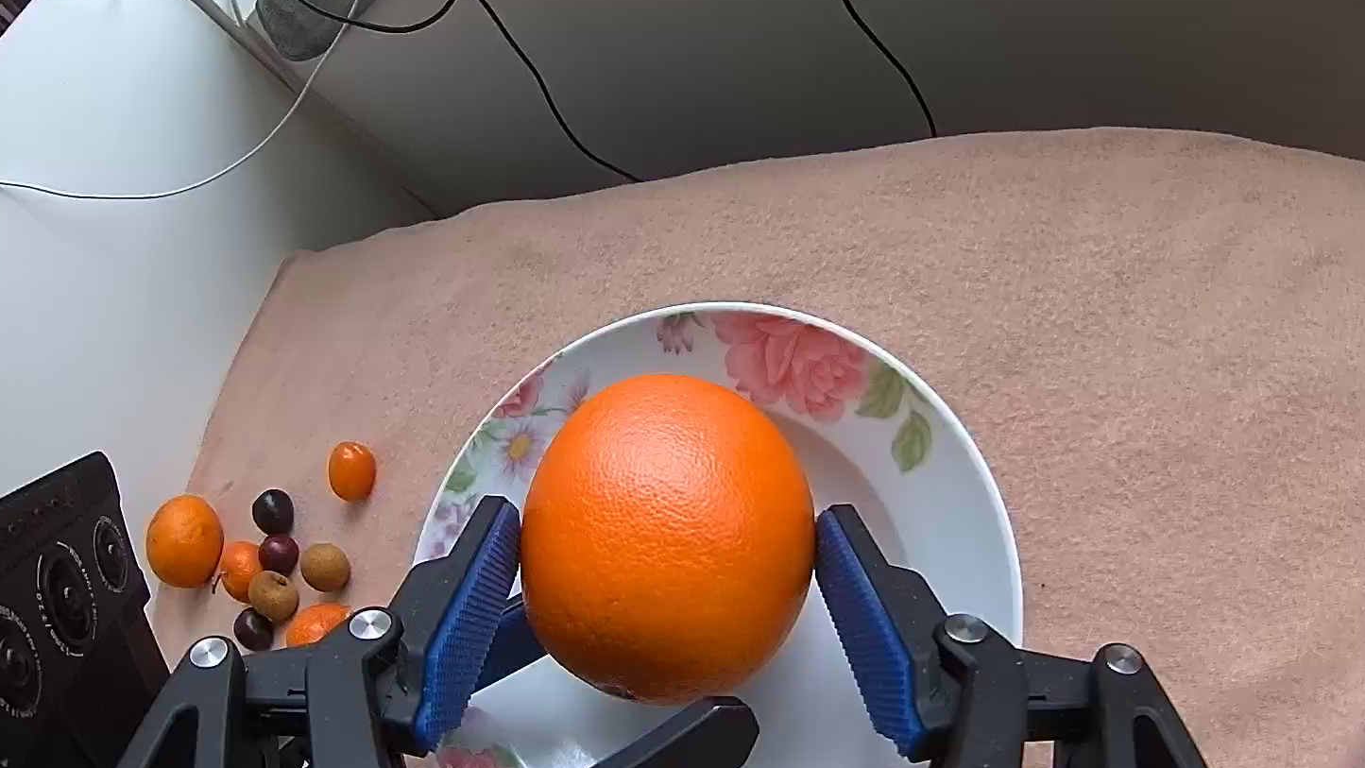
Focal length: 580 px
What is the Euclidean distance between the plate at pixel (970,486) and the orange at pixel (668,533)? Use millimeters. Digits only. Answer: 68
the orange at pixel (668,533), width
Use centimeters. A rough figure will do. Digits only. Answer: 6
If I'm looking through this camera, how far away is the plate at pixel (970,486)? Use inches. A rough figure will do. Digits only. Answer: 4
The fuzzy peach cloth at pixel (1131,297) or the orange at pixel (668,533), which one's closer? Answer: orange
